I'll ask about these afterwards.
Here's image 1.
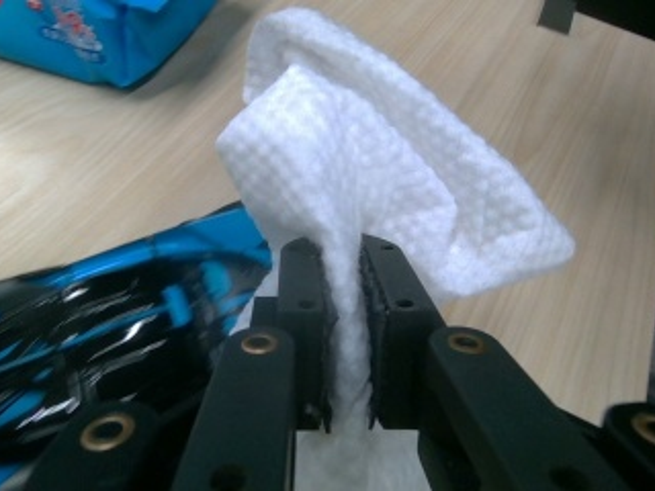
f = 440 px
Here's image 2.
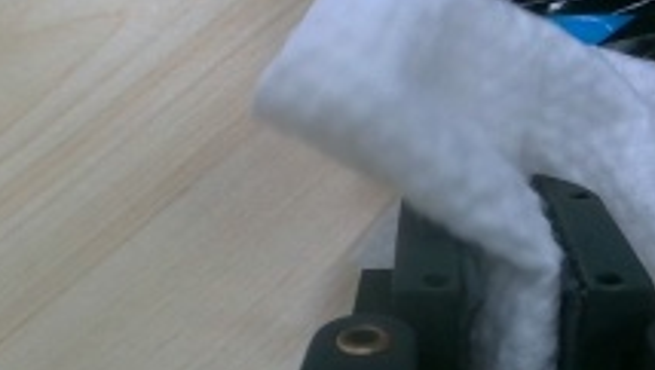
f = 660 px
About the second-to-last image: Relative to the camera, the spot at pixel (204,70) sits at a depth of 216mm.
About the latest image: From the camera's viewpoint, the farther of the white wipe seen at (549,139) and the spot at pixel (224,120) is the spot at pixel (224,120).
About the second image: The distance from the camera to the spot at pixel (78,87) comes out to 147mm.
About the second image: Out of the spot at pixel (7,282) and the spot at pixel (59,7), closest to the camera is the spot at pixel (7,282).
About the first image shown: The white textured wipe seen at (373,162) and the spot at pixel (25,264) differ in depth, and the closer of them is the white textured wipe seen at (373,162).
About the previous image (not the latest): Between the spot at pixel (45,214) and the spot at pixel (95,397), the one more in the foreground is the spot at pixel (95,397).
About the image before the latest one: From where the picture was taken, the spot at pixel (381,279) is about 79mm away.
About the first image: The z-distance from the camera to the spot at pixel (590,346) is 166mm.
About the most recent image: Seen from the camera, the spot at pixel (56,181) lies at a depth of 135mm.
